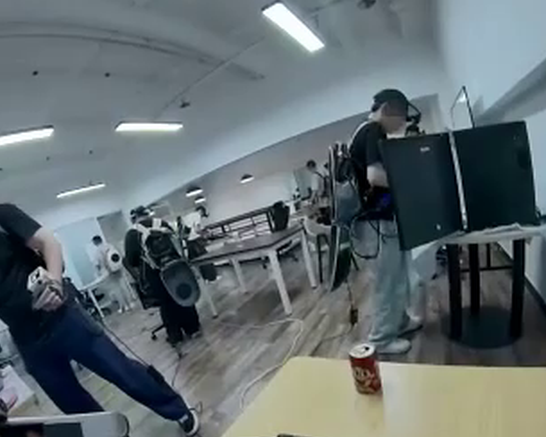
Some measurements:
Need depth of the surface at 498,418 from the camera.
0.25m.
In this picture, how far from the camera is the surface at 421,219?
1.10m.
Is the surface at 376,68 set back farther from the camera than the surface at 276,106? (yes/no)
No.
What is the true 3D distance from the surface at 396,86 to the surface at 421,219?
3.63m.
If I'm looking through this camera, how far away is the surface at 401,262?
1.43m.
please estimate depth for the surface at 396,86
3.89m.
Measure the straight-line distance from the surface at 498,418 to the surface at 276,106.
5.19m.
